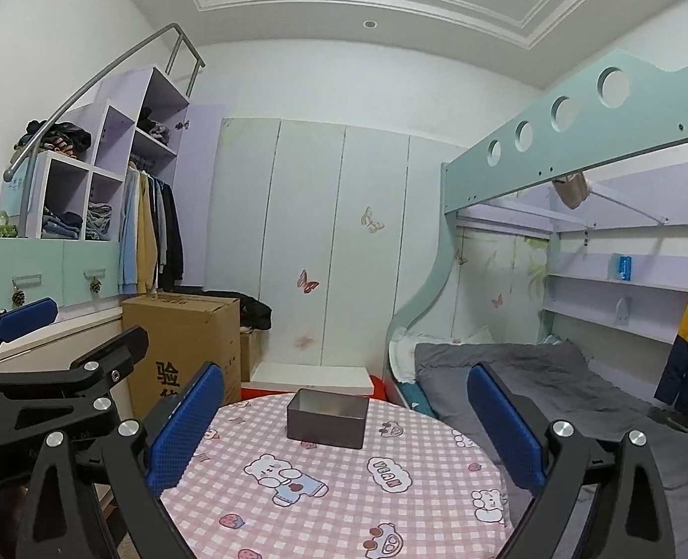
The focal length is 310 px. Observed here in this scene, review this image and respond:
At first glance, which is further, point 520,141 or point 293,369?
point 293,369

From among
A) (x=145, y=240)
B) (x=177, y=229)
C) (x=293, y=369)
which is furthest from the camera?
(x=293, y=369)

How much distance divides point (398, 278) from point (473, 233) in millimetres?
558

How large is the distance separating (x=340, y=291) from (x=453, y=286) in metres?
0.685

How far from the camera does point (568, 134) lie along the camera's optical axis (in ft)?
2.147

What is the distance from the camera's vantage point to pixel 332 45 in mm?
1657

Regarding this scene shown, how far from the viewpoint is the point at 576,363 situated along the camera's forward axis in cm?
135.7

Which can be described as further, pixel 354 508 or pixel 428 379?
pixel 428 379

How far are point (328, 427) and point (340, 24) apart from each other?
2.149 m

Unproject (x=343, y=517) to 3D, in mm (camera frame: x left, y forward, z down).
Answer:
(0, 317, 313)

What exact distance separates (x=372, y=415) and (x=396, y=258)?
48.66 inches

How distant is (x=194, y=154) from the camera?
1554mm

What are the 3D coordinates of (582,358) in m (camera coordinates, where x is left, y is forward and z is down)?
(-1.424, 1.387, 0.477)

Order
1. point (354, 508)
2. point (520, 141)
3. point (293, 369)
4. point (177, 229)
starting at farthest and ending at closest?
point (293, 369) → point (177, 229) → point (520, 141) → point (354, 508)

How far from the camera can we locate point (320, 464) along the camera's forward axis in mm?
438

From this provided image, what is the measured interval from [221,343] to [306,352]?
76.2 centimetres

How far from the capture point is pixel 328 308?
175.8cm

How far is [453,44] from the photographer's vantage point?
1545 mm

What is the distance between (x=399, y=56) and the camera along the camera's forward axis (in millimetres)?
1695

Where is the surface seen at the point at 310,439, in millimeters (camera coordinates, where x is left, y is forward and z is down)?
(60, 502, 289)

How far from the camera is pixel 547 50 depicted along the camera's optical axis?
1300mm

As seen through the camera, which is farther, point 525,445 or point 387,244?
point 387,244

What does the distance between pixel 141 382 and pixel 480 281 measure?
6.243 feet
